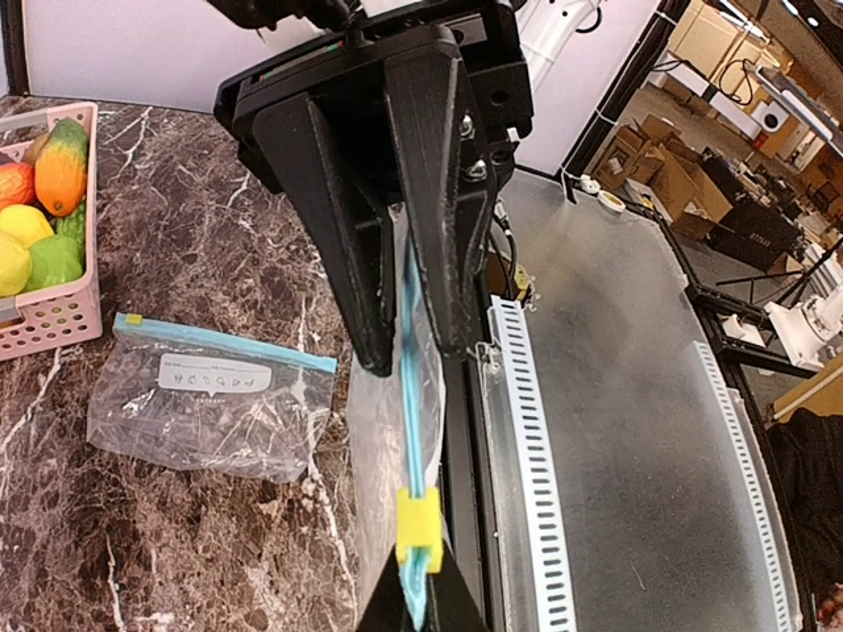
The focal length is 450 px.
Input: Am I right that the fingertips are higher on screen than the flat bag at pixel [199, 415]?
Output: no
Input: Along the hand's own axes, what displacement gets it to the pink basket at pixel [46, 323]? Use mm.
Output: left 286; down 28; forward 183
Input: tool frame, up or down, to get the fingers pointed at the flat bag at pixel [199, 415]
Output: down
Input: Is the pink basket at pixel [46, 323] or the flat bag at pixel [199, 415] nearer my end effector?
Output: flat bag
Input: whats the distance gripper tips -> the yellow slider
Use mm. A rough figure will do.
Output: 22
